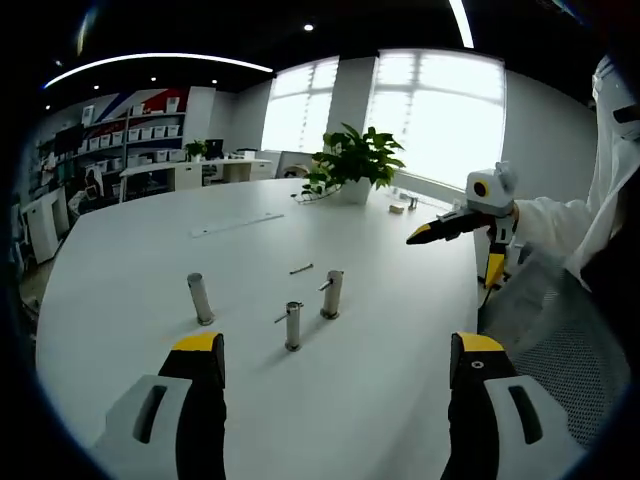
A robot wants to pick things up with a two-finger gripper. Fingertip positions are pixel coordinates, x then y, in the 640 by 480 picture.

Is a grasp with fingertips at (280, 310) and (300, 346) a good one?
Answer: Yes

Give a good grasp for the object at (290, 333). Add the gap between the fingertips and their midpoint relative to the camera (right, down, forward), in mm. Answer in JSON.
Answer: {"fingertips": [[279, 309], [302, 348]], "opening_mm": 60, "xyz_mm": [-46, 87, 207]}

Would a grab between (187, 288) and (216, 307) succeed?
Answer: Yes

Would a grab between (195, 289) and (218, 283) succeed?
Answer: No

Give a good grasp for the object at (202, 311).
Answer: [[184, 301], [215, 294]]

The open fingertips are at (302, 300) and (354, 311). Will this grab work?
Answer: No

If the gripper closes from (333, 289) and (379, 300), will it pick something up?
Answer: No

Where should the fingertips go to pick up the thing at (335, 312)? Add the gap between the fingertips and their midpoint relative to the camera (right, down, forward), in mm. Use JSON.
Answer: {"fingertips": [[312, 292], [349, 295]], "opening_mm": 48, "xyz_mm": [-3, 63, 266]}

